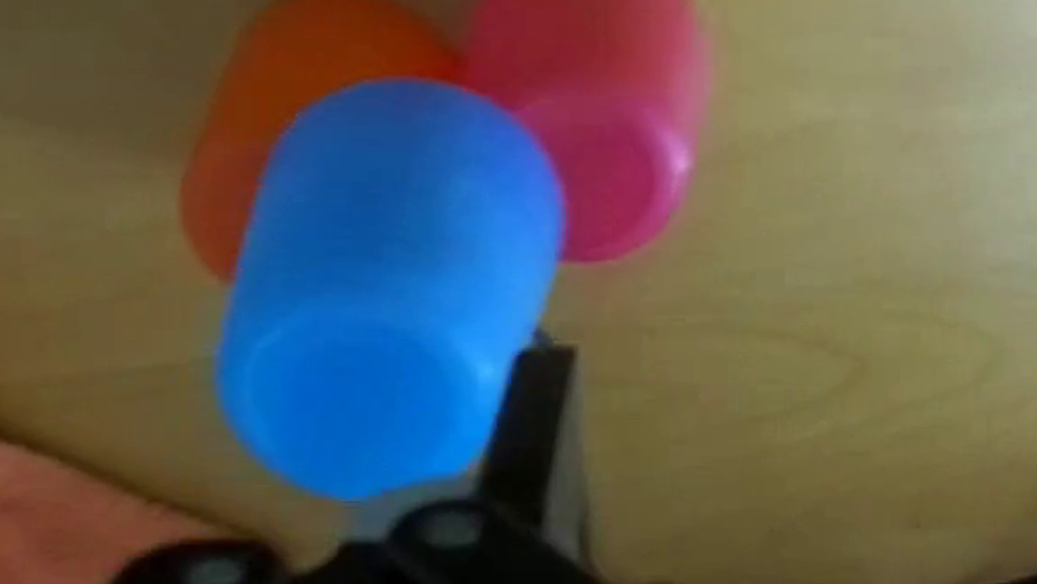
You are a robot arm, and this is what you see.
[request] An arrow in the image starts at the pink cup at 586,53 and ends at the orange cup at 330,40. Ignoring vertical movement, which way does it point, right or left?
[reply] left
[request] To correct an aim that landed on the orange cup at 330,40 when the pink cup at 586,53 was the target, which way in the image should it move, left or right?
[reply] right
